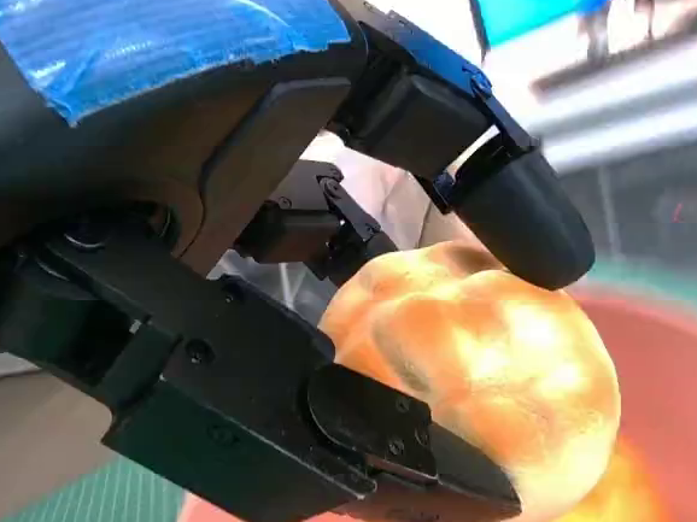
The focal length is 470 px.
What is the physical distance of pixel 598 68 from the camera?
2.886ft

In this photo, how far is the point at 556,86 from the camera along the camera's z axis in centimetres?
88.0

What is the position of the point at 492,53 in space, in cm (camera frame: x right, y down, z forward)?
(27.7, -40.0, 91.7)

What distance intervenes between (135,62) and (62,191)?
18 mm

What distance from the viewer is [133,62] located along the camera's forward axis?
0.053 metres

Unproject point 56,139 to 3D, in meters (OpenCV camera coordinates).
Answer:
(-0.032, -0.013, 0.051)

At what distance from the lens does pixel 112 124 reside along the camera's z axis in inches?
2.09

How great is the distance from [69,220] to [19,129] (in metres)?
0.014

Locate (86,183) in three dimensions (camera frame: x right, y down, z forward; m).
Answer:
(-0.032, -0.009, 0.057)

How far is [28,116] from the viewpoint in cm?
4.9

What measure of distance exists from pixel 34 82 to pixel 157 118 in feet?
0.042

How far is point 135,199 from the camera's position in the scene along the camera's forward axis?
6.4 cm

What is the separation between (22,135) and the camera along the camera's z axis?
49 mm

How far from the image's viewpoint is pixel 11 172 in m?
0.050

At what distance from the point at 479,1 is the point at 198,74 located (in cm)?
98.7

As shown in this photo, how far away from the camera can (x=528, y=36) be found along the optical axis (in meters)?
0.915
